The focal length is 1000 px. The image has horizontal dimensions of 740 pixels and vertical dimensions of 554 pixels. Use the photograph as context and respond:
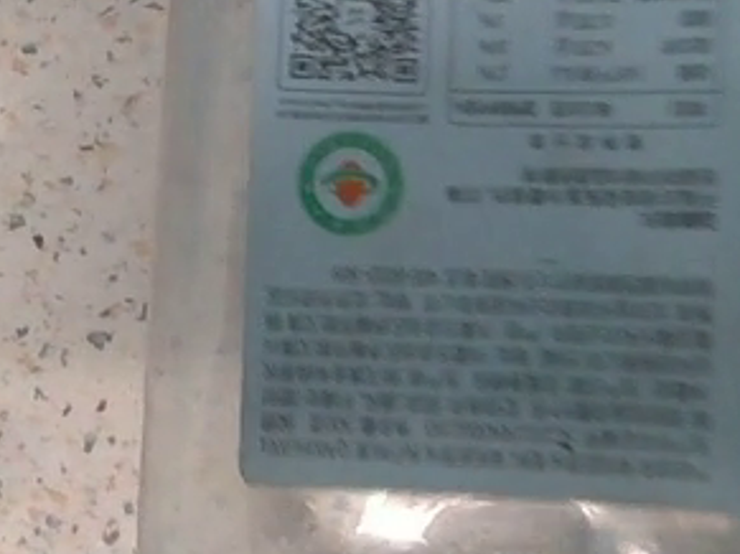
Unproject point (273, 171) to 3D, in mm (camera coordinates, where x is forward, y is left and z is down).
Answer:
(126, 12, -13)

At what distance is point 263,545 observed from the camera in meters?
0.173

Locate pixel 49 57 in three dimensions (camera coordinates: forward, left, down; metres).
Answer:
(0.183, 0.058, -0.040)

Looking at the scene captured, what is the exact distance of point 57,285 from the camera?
18.1cm

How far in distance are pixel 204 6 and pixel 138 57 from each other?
0.015 m

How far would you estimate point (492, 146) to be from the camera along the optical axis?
121 mm

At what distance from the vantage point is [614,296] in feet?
0.386

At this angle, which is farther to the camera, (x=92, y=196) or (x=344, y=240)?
(x=92, y=196)

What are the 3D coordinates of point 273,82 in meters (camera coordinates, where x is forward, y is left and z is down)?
(0.126, 0.012, -0.024)

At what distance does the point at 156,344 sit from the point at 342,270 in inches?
2.53

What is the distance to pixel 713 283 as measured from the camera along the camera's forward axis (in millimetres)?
115

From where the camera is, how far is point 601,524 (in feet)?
0.534

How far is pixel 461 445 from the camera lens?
0.122m

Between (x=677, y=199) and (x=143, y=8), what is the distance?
0.352 ft

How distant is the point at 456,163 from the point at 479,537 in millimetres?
73

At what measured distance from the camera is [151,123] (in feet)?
0.587

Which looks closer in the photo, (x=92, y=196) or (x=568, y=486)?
(x=568, y=486)

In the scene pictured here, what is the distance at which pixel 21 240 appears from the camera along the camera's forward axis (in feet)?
0.600

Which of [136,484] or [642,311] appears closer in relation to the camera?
[642,311]

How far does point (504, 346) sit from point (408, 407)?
0.014 m
